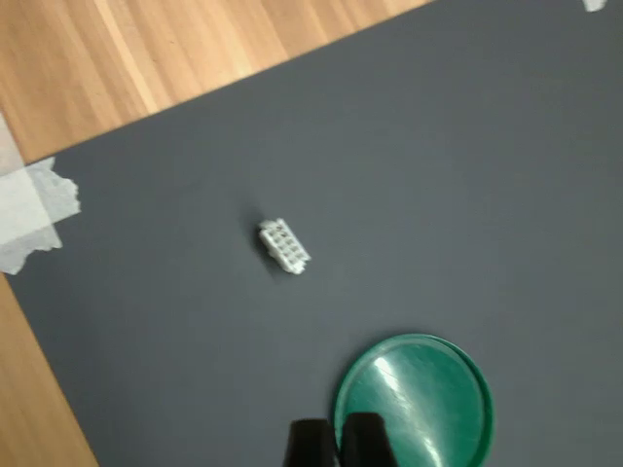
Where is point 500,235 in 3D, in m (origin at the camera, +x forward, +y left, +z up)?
(0.345, -0.109, -0.001)

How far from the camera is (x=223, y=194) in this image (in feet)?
1.020

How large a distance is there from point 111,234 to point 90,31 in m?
0.107

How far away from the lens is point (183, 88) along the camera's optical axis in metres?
0.315

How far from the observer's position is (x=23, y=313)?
283 mm

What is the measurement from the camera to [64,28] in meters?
0.305

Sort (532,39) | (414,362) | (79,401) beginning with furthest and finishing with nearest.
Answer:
1. (532,39)
2. (414,362)
3. (79,401)

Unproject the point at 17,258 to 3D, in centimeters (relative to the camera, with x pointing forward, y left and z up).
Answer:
(28.5, 14.1, -1.1)

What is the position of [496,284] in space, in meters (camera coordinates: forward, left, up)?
(0.340, -0.105, -0.029)

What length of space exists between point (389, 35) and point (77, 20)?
0.560 ft

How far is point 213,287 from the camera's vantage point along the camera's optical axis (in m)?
0.304

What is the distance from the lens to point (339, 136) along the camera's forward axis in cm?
33.0

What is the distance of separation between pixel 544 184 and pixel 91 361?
0.887ft

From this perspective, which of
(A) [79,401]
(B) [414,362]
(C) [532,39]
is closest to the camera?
(A) [79,401]

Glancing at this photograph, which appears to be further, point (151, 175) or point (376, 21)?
point (376, 21)

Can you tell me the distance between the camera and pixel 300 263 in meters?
0.304

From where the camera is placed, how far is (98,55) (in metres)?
0.307

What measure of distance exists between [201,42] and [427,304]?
189 mm

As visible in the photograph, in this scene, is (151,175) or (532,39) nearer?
(151,175)

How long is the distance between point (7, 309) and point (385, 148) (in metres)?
0.211

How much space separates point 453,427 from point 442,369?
0.031 m

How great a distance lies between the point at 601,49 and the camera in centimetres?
38.1

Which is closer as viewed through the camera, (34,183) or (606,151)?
(34,183)
